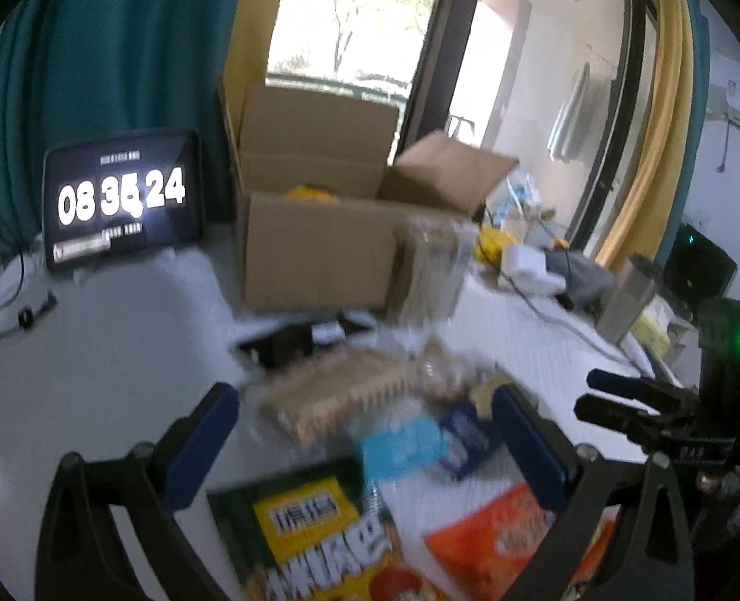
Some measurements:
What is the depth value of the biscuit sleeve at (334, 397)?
I'd estimate 0.180 m.
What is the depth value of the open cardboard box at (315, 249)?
I'd estimate 0.274 m.
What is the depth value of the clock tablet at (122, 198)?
I'd estimate 0.285 m.
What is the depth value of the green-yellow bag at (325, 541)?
I'd estimate 0.140 m.
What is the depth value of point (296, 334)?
I'd estimate 0.244 m.
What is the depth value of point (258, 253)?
I'd estimate 0.251 m.
